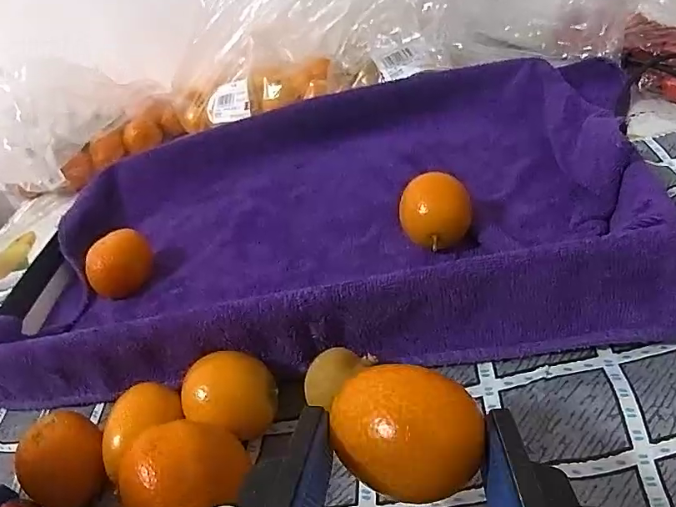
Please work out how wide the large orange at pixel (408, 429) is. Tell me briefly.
About 3.5 cm, judging by the image.
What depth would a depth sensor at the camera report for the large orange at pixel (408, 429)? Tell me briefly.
Maybe 10.0 cm.
